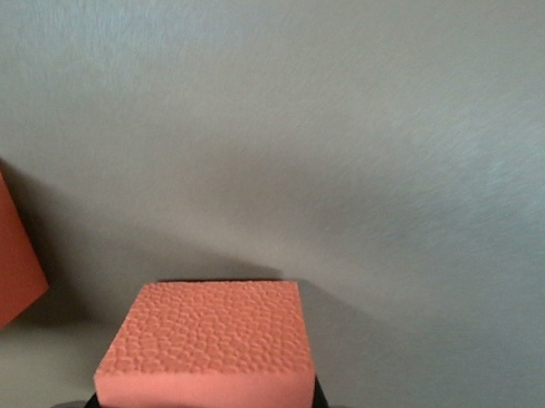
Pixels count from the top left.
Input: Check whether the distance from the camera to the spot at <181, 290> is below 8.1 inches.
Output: Yes.
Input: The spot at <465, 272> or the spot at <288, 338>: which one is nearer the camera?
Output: The spot at <288, 338>.
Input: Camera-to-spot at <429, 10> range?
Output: 6.2 inches.
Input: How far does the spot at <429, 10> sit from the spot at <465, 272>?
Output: 4.0 inches.
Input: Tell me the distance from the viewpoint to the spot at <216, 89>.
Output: 6.3 inches.
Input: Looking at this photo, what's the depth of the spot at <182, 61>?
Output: 6.2 inches.
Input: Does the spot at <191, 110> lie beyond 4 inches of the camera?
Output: Yes.
